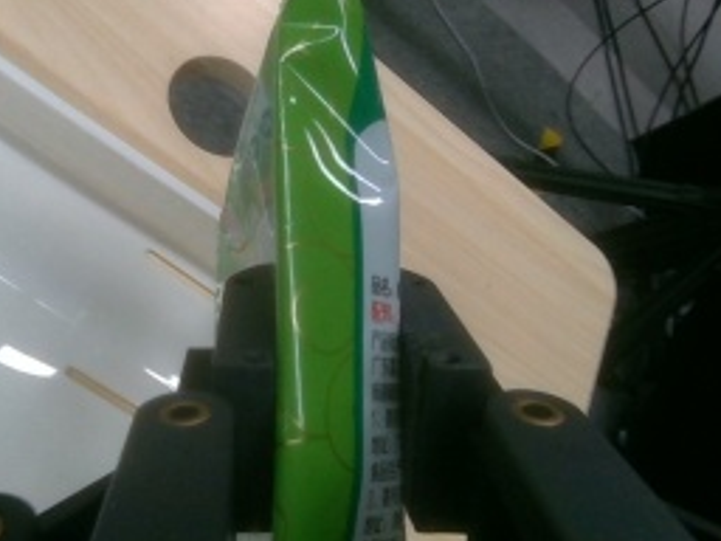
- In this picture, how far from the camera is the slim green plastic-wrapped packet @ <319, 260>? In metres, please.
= 0.08
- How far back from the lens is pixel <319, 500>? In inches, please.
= 3
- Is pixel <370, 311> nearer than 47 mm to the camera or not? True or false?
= False
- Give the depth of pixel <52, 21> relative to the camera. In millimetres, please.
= 241
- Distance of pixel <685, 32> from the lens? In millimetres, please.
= 1757
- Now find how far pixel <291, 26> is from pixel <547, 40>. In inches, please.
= 61
